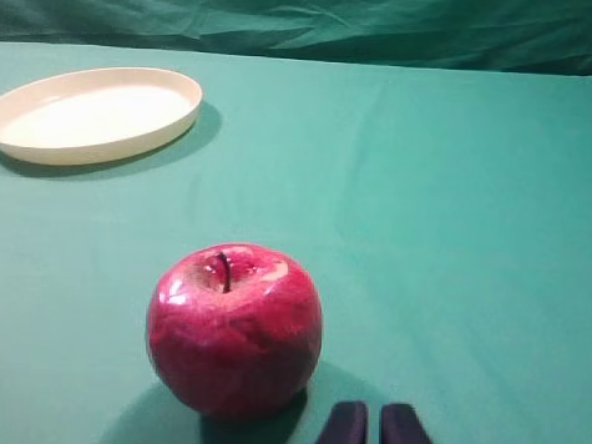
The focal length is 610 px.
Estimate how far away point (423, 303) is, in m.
0.36
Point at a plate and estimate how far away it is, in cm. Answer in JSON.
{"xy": [104, 115], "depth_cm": 57.6}
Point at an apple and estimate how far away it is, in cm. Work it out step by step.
Position in the image: (234, 312)
Edges: (233, 243), (233, 418)
Size in the image = 418 - 243 = 175 px
Real size: about 7.9 cm
Depth = focal length * real size / size in the image = 610 * 7.9 / 175 = 27.5 cm
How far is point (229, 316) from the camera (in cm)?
25.1
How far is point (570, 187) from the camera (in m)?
0.47
